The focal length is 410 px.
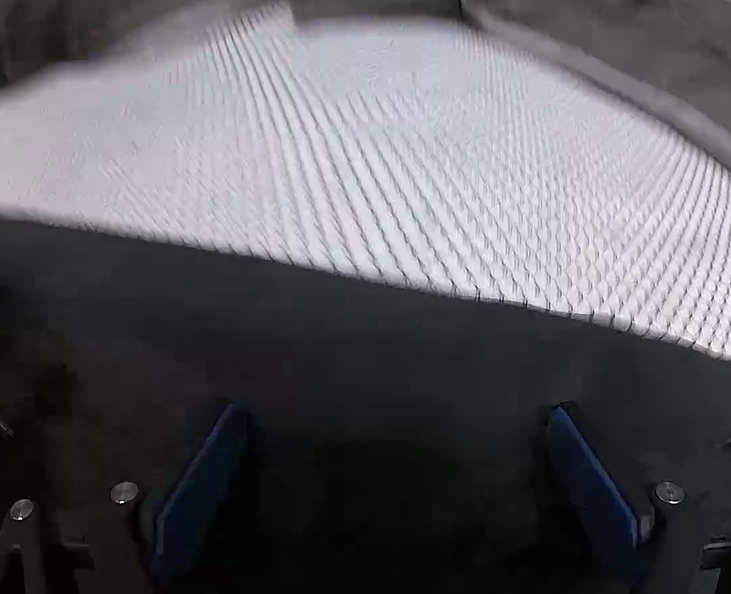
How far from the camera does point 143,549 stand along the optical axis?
56 millimetres

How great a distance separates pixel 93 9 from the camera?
1.125 feet

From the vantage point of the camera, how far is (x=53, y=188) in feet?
0.753

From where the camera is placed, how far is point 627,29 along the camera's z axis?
0.318 metres

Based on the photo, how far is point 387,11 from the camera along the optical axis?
1.253 ft

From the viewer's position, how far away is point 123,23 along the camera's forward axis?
36.8 centimetres

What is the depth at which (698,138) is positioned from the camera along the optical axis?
10.08 inches

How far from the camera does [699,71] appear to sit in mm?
287

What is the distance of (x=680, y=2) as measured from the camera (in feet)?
1.211
